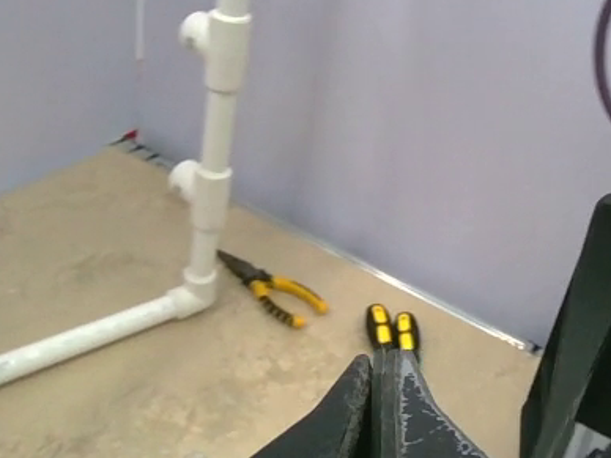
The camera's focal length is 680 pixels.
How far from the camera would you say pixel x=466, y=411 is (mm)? ~695mm.
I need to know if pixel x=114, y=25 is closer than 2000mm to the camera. Yes.
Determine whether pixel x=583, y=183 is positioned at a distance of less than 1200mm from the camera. Yes.
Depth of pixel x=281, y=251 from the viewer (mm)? ~876mm.
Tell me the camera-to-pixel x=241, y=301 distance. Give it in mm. ~786mm.
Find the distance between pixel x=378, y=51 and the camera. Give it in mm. ~794mm.
